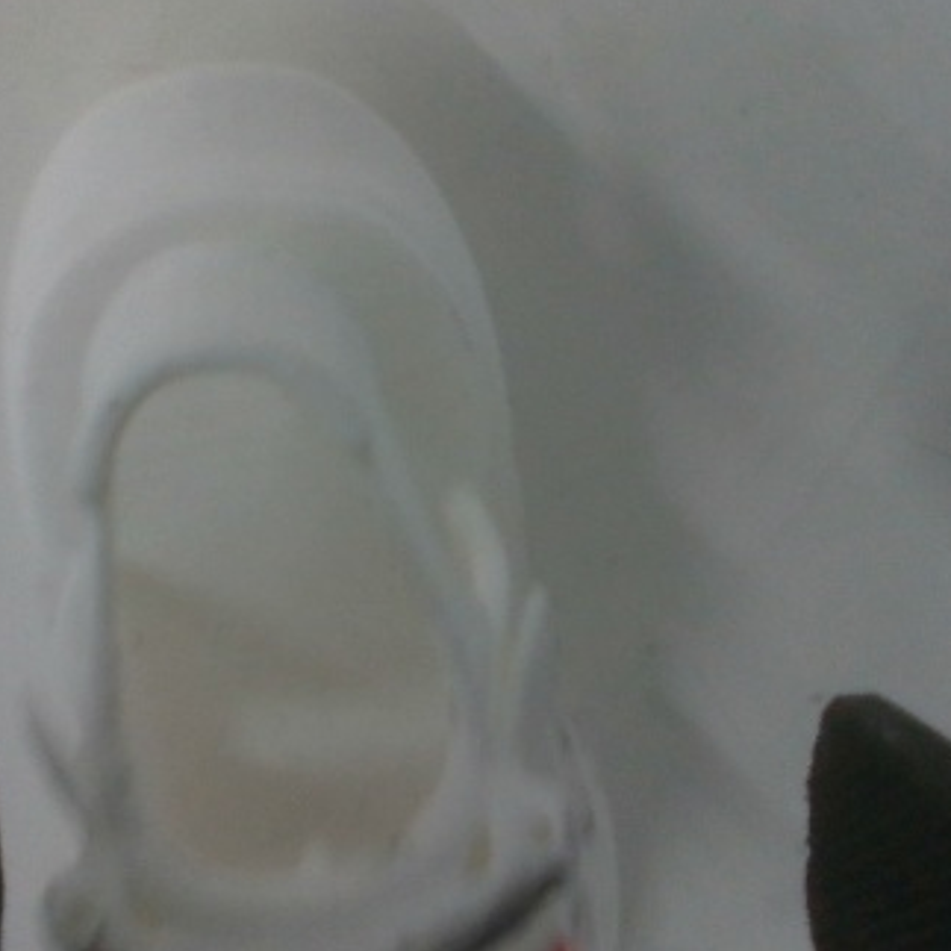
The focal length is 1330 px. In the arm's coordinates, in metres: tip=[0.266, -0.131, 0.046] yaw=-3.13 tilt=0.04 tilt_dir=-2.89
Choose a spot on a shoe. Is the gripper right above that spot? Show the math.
Shoe: pixel (272, 499)
Spot straight below the gripper: (391, 621)
Error right in the picture ≈ -0.013 m
Error up in the picture ≈ 0.015 m
Picture right, in the arm's axes = (cos(yaw), sin(yaw)) = (cos(-3.13), sin(-3.13)) = (-1.000, -0.012)
Picture up, in the arm's axes = (-sin(yaw), cos(yaw)) = (0.012, -1.000)
Move = error right · picture right + error up · picture up = -0.013 · (-1.000, -0.012) + 0.015 · (0.012, -1.000) = (0.013, -0.015) m
New position = tip + move = (0.266, -0.131) + (0.013, -0.015) = (0.279, -0.146) m
Distance to move = √(0.013² + (-0.015)²) = 0.01985 m
Lined up (within 0.02 m)? 0.01985 < 0.02, so yes
